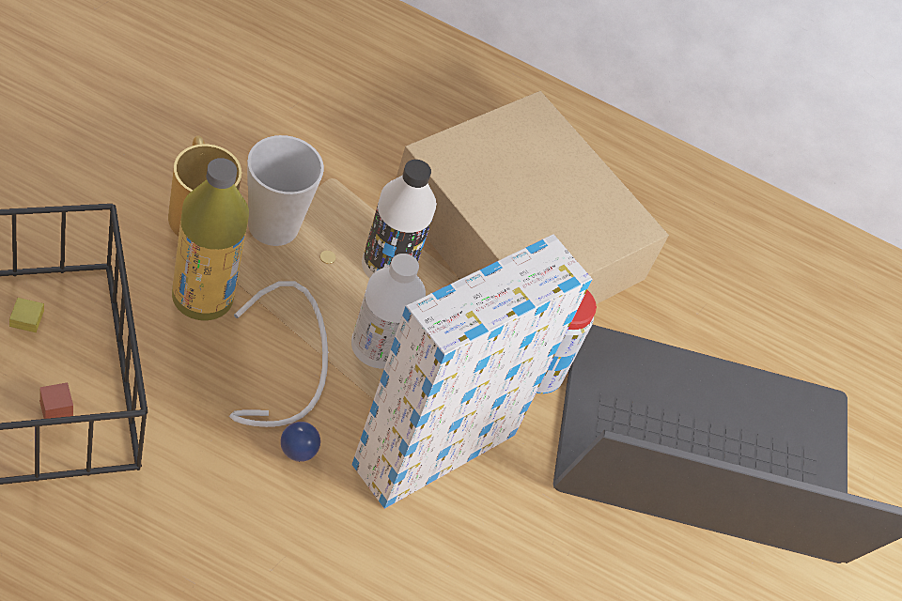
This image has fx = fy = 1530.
What's the z-distance of pixel (472, 246) from the camera, in m? Answer: 1.8 meters
Does pixel (23, 23) lie farther from the camera than the ball seen at (300, 441)? Write 1 for yes and 0 for no. Answer: 1
how far apart the cup seen at (282, 174) and the box seen at (533, 196)
(Unit: m) Answer: 0.3 meters
Next: the cup seen at (282, 174) or pixel (662, 473), which is closer to the camera? Answer: Pixel (662, 473)
Could you estimate how far the box seen at (533, 196) is from the camera, in m? Answer: 1.8 meters
Let me check the distance from the ball seen at (300, 441) to pixel (662, 473). (Unit: m) Answer: 0.4 meters
How much distance separates the camera from pixel (684, 557), in m? Answer: 1.7 meters
What's the depth to pixel (242, 533), in m? Answer: 1.6 meters
